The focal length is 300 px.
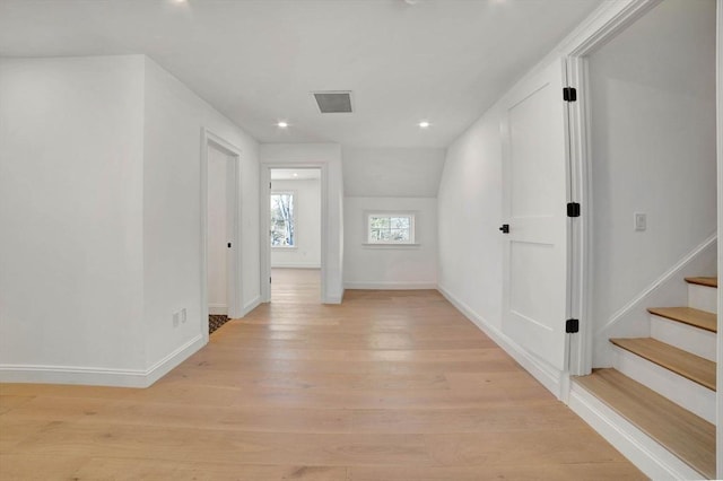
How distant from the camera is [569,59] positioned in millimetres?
1905

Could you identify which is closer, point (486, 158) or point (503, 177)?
point (503, 177)

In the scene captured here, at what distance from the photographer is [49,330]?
7.13 ft

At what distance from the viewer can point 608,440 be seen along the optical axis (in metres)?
1.60

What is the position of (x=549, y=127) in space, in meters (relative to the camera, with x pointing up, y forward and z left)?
(0.76, 2.01, -1.26)

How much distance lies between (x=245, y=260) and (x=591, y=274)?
3588mm

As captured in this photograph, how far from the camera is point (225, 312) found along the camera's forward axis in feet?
12.9

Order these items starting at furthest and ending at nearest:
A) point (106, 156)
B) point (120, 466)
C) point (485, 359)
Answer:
point (485, 359), point (106, 156), point (120, 466)

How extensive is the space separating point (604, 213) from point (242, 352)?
3050 mm

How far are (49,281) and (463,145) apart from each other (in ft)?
14.1

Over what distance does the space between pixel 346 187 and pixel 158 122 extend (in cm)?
339

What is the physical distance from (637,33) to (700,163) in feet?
3.01

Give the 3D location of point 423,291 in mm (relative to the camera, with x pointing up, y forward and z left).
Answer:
(-927, 5391, -1111)

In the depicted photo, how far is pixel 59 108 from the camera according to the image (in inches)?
85.1

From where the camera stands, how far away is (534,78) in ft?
7.13

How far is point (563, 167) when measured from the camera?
1908 mm

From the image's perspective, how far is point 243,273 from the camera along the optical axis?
12.6 feet

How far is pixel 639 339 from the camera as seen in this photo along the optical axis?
6.43ft

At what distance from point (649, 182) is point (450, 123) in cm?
211

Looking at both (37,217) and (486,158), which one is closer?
(37,217)

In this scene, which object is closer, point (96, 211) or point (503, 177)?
point (96, 211)

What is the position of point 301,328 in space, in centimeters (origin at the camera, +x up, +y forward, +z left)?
(-100, 343, 69)

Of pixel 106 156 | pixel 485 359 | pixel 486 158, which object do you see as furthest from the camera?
pixel 486 158
